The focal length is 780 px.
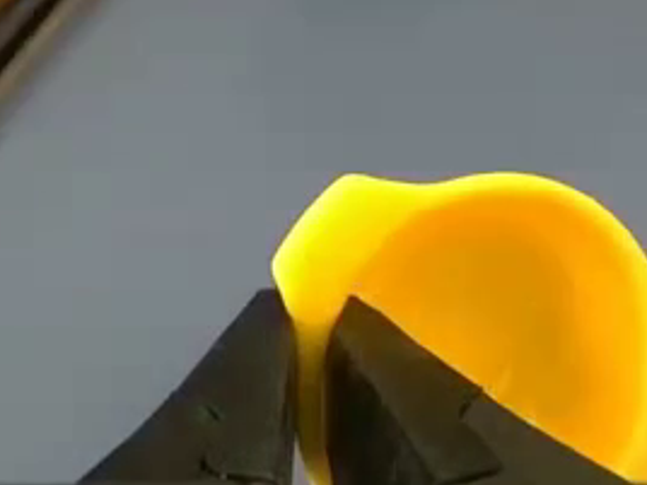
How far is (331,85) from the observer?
346 millimetres

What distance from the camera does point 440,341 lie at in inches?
4.76

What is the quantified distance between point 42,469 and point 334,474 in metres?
0.23

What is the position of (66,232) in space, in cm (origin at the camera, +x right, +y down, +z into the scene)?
(-10.5, -0.4, 31.1)

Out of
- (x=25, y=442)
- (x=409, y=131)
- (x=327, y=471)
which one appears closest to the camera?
(x=327, y=471)

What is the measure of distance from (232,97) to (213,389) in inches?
10.86

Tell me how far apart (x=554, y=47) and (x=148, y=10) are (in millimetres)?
187

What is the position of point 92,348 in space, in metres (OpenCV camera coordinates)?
(-0.090, 0.041, 0.300)

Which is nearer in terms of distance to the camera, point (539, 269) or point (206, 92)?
point (539, 269)

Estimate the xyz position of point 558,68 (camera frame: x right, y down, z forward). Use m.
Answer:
(0.106, -0.080, 0.365)

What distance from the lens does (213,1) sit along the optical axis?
35.0 centimetres

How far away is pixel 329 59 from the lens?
35.0 centimetres

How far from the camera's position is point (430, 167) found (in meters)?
0.34

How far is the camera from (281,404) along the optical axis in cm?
7.3

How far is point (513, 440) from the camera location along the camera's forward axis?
0.07 meters

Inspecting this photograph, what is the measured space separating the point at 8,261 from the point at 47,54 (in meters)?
0.10

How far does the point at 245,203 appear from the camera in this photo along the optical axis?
0.33 m

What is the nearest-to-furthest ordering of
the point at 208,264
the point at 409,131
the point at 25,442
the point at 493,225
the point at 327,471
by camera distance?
the point at 327,471 → the point at 493,225 → the point at 25,442 → the point at 208,264 → the point at 409,131

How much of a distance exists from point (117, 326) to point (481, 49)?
204 millimetres

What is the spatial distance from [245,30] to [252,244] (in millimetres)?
102

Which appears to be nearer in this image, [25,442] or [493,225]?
[493,225]

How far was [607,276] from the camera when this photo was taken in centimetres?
12.2
